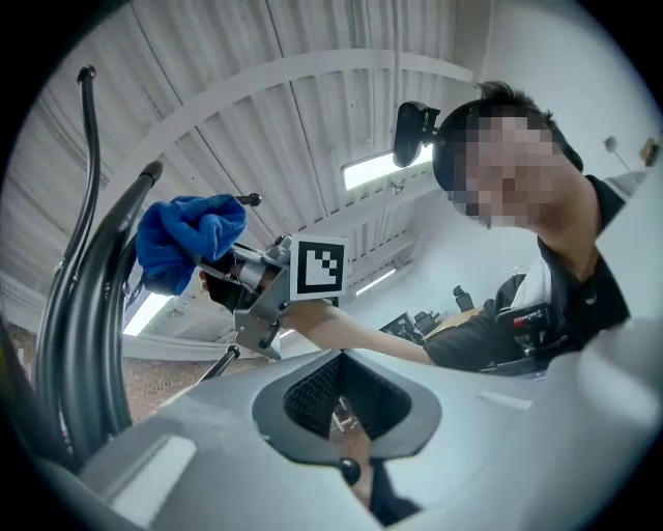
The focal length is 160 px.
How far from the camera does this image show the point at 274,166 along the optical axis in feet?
3.989

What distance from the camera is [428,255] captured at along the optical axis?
3608mm

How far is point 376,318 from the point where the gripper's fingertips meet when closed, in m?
4.597

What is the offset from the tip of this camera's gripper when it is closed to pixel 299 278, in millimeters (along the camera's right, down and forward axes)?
(-46, -47, 42)

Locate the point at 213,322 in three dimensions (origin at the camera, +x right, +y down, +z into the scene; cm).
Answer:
(-243.0, 99.0, 251.8)

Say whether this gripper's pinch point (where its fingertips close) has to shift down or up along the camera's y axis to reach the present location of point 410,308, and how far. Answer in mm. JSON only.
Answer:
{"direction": "down", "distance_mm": 1075}

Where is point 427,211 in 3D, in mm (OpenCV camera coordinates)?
(1844, -1253, 2859)

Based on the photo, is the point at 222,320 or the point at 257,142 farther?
the point at 222,320

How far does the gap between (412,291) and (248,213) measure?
4.884 metres

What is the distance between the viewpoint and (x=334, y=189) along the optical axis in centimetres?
177.5

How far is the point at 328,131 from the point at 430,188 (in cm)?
178.6

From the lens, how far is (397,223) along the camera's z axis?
328.5 cm

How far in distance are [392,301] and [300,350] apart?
10.347 ft

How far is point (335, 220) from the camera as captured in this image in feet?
6.812

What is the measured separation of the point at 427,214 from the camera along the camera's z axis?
290.8cm

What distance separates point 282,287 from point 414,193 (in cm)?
251.9

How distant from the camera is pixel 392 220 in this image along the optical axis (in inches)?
120.64

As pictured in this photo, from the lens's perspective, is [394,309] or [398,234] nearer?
[398,234]

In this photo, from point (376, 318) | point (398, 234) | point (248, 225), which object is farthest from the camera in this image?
point (376, 318)

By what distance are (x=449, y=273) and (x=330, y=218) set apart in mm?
3013

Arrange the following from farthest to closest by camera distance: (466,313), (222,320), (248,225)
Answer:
(222,320) → (466,313) → (248,225)

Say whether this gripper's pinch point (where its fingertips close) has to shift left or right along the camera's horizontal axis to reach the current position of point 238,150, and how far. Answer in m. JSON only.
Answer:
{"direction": "left", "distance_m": 0.809}

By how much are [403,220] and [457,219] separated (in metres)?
1.206

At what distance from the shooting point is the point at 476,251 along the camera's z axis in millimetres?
2253

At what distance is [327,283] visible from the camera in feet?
0.557

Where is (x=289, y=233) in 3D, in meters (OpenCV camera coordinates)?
(-0.647, -0.504, 2.007)

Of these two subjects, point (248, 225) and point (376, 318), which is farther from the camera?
point (376, 318)
